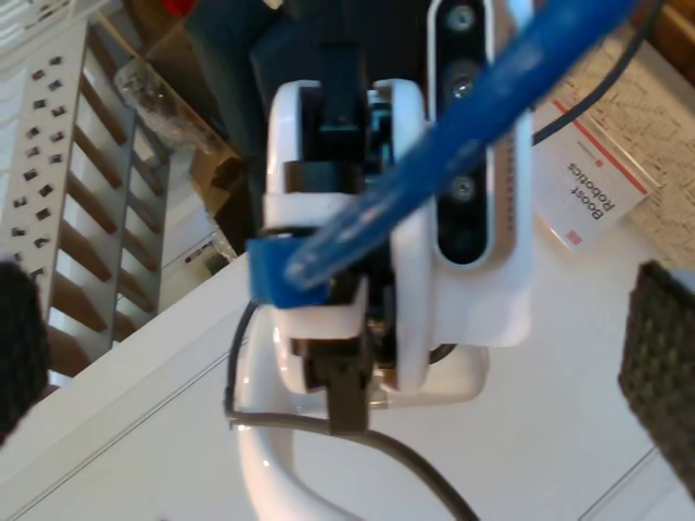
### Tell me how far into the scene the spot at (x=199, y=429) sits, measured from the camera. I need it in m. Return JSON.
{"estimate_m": 1.33}

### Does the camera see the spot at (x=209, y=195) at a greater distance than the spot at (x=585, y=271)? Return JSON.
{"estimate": true}

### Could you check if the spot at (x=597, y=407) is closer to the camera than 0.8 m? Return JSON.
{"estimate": false}

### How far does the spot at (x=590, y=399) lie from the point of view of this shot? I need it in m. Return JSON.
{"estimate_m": 1.31}

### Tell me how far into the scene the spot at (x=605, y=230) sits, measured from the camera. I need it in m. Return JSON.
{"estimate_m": 1.38}

